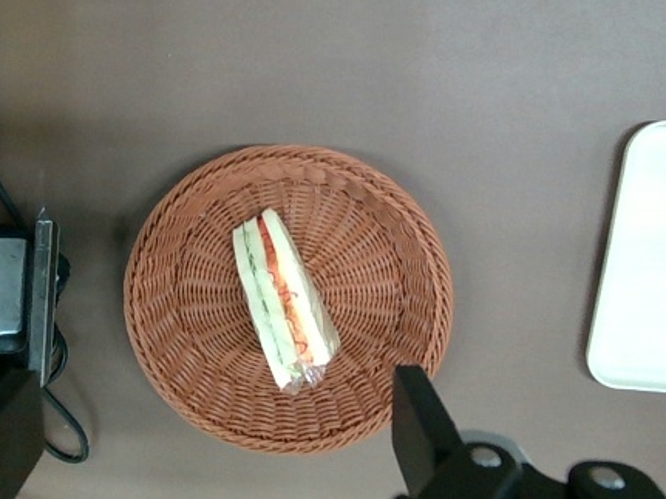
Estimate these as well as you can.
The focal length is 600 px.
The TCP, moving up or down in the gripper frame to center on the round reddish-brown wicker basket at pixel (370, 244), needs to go 7.9 centimetres down.
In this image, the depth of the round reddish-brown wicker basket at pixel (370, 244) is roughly 56.1 centimetres.
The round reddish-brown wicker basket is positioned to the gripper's right.
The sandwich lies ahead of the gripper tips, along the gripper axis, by 29.2 centimetres.
